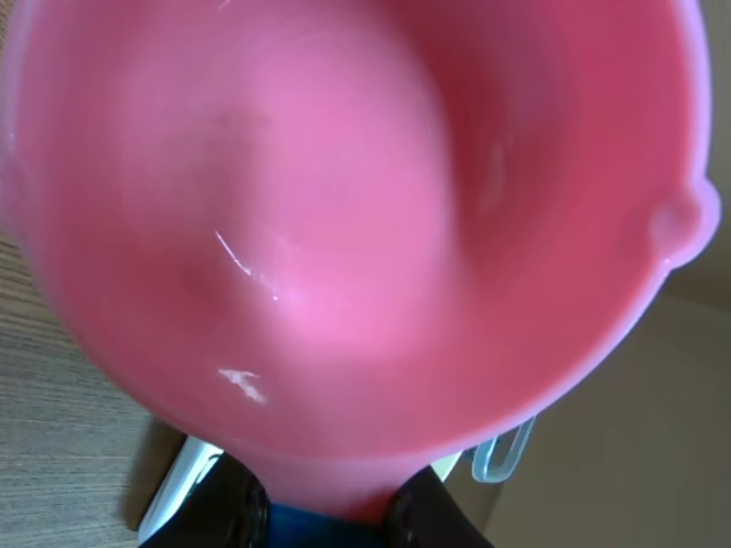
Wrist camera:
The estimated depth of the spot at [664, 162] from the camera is 0.095 m.
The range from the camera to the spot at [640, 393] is 0.930 m.
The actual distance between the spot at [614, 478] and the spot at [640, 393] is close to 0.159 m.
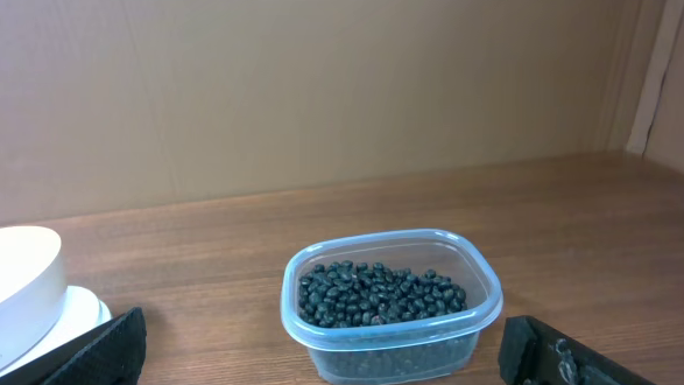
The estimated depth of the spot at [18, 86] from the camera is 0.538 m.
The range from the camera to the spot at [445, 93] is 0.609 m.
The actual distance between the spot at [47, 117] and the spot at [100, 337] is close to 0.647 m.
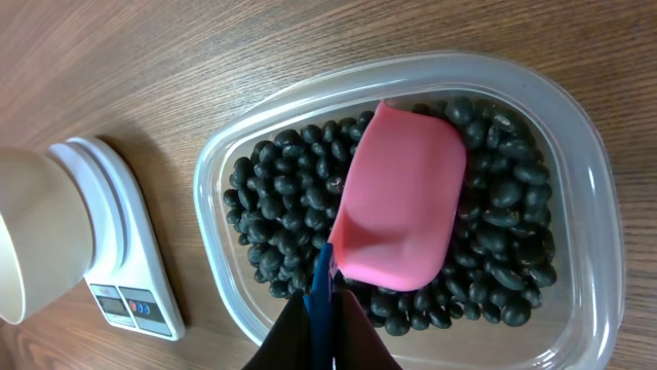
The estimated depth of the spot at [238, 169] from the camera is 0.158 m.
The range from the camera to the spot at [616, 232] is 0.085 m.
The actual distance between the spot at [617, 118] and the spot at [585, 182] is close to 0.075 m.
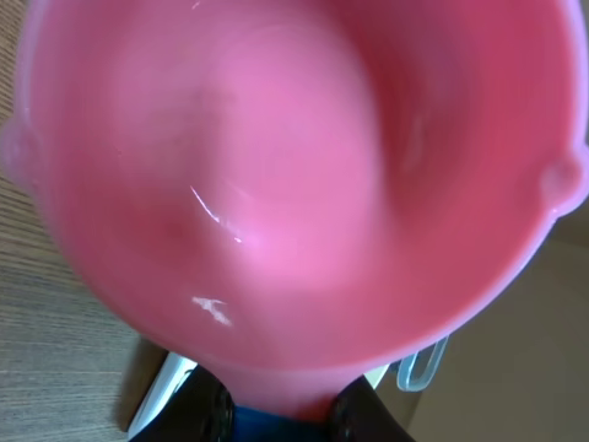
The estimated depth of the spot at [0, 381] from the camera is 0.179 m.
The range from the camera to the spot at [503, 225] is 0.095 m.
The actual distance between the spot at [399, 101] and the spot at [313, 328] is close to 0.066 m.
